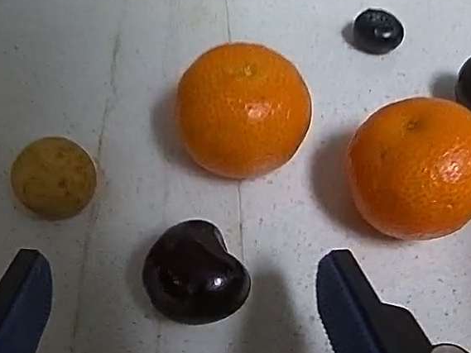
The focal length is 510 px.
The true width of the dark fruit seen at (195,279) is 2.4 centimeters.
